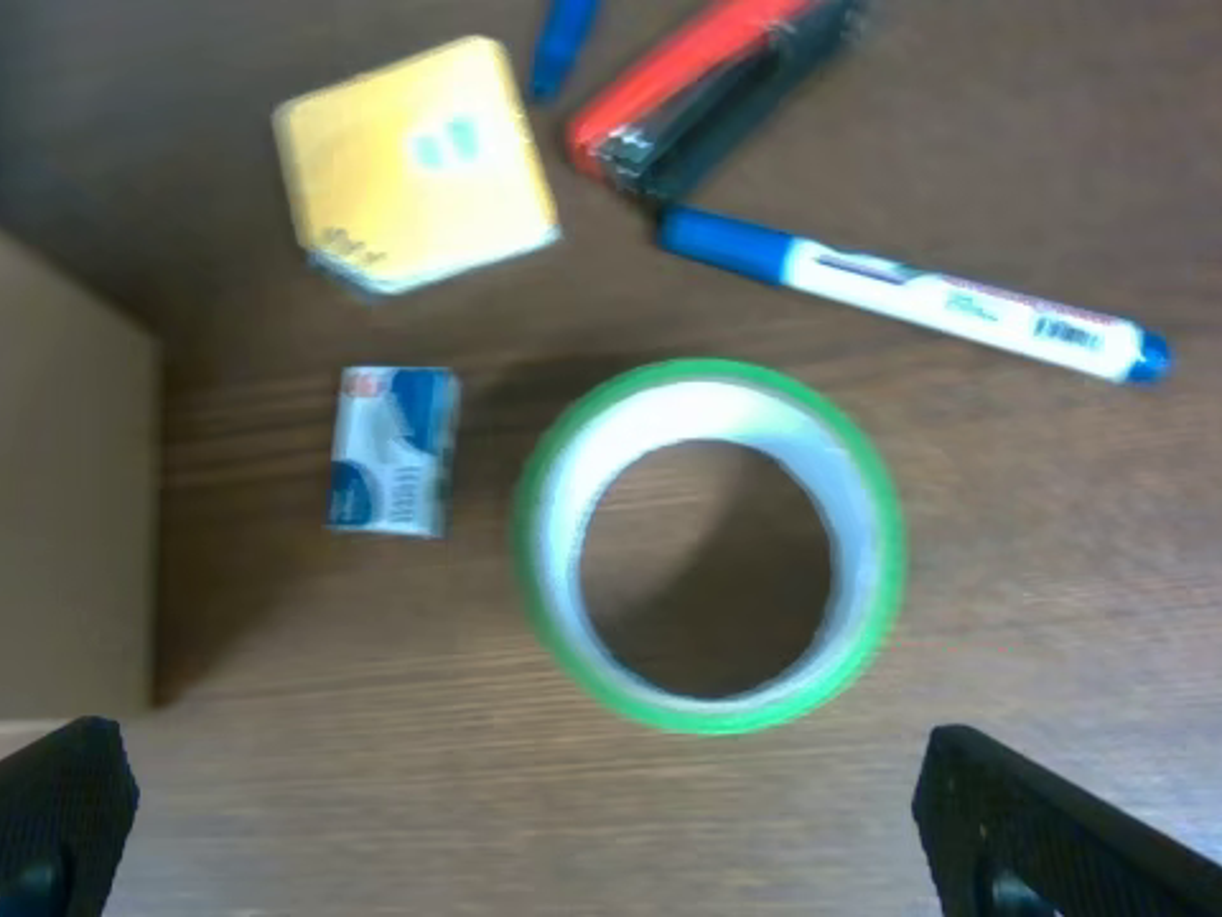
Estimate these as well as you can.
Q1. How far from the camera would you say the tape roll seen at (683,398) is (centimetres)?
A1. Around 21.3 cm.

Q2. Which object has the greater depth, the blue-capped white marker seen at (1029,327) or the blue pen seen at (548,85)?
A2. The blue pen.

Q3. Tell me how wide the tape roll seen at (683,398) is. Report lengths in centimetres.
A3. Around 8.9 cm.

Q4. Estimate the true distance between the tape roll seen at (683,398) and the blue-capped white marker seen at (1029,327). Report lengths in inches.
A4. Around 4.0 in.

